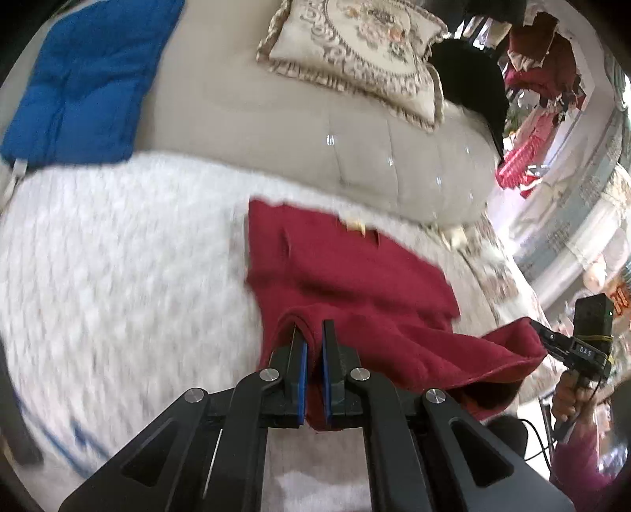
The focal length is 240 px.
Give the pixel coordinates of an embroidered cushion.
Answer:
(355, 51)

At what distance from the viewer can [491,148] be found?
614 millimetres

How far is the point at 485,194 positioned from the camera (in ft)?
2.113

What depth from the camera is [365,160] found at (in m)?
0.516

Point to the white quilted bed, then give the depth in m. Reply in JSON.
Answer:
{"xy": [118, 275], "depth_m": 0.219}

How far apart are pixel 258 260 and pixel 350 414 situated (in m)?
0.253

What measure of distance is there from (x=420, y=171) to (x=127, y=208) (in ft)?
2.086

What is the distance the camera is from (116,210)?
0.272 metres

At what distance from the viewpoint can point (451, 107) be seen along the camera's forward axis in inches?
21.35

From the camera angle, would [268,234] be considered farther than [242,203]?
No

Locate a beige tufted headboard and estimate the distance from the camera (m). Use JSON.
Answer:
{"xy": [296, 130], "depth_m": 0.464}

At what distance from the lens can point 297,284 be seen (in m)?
0.307

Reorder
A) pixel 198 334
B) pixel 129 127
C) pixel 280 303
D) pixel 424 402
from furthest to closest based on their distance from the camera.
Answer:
pixel 129 127, pixel 280 303, pixel 198 334, pixel 424 402

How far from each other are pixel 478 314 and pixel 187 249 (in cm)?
62.3

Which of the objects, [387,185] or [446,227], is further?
[446,227]

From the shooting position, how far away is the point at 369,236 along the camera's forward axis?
46.7cm

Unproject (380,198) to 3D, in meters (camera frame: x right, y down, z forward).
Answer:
(0.166, -0.170, 0.594)

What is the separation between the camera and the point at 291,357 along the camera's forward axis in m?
0.090

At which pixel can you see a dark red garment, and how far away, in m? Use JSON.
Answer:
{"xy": [347, 271], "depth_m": 0.346}

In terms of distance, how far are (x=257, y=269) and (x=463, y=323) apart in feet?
1.398

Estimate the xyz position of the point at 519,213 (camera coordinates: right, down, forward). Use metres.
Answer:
(1.700, -0.423, 1.449)
